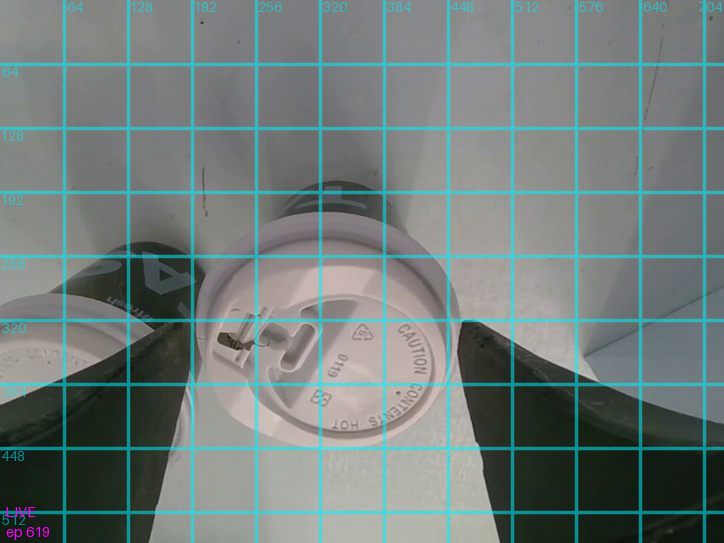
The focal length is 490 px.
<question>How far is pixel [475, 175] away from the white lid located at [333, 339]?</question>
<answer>Around 12.1 cm.</answer>
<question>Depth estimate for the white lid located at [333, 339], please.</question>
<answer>That's 15.6 cm.</answer>
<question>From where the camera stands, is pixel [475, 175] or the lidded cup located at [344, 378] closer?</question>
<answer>It looks like the lidded cup located at [344, 378] is nearer.</answer>
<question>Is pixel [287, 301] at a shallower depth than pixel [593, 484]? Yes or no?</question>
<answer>no</answer>
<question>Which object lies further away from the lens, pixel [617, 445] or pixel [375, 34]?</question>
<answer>I'd go with pixel [375, 34].</answer>
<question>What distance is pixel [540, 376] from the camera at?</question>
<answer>About 10.0 cm.</answer>
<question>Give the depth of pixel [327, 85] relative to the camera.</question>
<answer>I'd say 21.5 cm.</answer>
